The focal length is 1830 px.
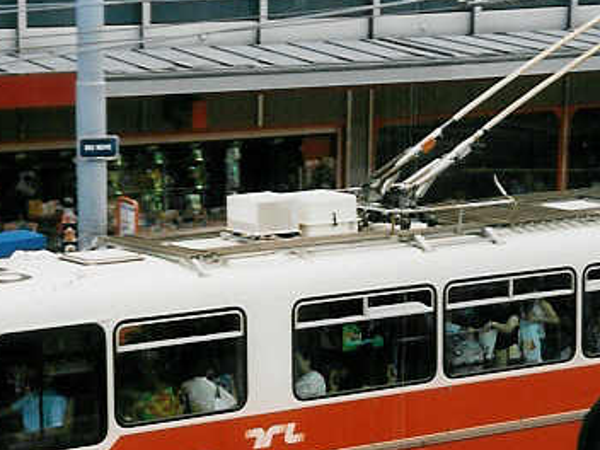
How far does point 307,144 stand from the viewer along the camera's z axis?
2681cm

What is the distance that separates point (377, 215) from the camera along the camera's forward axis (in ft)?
54.5

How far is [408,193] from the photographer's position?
16330mm

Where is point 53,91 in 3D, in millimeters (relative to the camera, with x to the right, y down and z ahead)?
(-2894, -1568, 21624)

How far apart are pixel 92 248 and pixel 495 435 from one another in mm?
3930

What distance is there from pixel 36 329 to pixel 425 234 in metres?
3.96

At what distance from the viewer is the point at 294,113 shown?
26496 mm

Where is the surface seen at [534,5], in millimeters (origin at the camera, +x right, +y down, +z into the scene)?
(3568, -3328, 27996)

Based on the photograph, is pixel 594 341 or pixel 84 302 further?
pixel 594 341

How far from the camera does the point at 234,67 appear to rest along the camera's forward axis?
2324 cm

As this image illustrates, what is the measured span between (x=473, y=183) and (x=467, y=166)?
0.33 meters

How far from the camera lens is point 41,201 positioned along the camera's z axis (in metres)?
24.6

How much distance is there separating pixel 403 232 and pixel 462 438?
1.86m

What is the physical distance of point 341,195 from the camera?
16.0 m

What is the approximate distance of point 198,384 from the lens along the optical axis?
14.3 m

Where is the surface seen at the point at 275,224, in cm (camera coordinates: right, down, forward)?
(-21, -1, 1572)

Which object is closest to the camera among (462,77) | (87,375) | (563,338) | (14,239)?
(87,375)

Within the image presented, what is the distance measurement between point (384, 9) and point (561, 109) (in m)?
3.89

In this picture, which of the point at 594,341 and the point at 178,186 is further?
the point at 178,186

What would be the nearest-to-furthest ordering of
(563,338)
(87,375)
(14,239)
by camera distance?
1. (87,375)
2. (563,338)
3. (14,239)

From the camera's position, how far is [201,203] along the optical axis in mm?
25950

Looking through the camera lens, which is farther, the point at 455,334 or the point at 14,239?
the point at 14,239

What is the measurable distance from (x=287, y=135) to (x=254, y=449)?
12325mm
